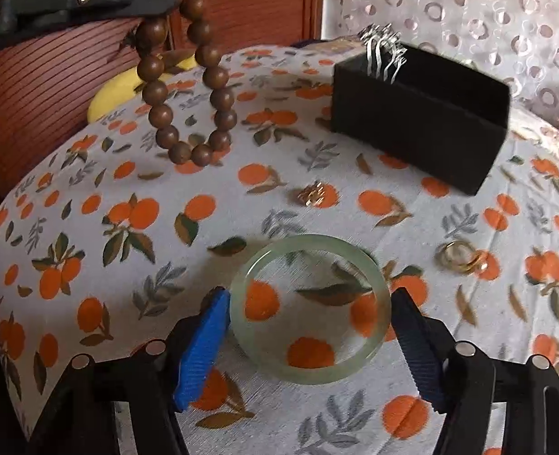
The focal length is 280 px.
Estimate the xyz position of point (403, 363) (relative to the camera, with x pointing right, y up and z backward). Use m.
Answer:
(0.054, -0.062, -0.106)

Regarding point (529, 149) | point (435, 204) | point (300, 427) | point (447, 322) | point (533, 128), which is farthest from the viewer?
point (533, 128)

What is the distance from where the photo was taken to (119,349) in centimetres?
11.8

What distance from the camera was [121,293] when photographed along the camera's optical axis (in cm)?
13.8

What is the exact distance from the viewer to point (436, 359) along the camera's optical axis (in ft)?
0.217

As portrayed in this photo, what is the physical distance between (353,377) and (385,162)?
147 mm

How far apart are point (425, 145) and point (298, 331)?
5.63 inches

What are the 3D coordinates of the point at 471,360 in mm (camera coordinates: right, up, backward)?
(54, -40, -61)

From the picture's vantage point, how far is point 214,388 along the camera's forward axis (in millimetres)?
107

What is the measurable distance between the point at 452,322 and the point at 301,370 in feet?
0.254

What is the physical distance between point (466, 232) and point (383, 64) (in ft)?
0.539

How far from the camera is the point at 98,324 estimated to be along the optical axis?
12.6 cm

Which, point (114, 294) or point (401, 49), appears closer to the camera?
point (114, 294)

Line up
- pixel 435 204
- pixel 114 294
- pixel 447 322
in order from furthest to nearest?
pixel 435 204 → pixel 114 294 → pixel 447 322

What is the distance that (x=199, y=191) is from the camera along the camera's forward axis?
0.595 feet

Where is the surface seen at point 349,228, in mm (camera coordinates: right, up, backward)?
(39, -1, -154)

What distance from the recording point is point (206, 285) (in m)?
0.139

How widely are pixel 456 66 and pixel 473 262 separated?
0.645 feet

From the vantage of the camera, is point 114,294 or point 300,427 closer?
point 300,427

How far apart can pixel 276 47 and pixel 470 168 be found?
1.183 ft

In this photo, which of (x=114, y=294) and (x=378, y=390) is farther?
(x=114, y=294)

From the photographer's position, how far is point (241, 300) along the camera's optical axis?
127 millimetres

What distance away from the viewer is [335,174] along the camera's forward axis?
18.2 centimetres
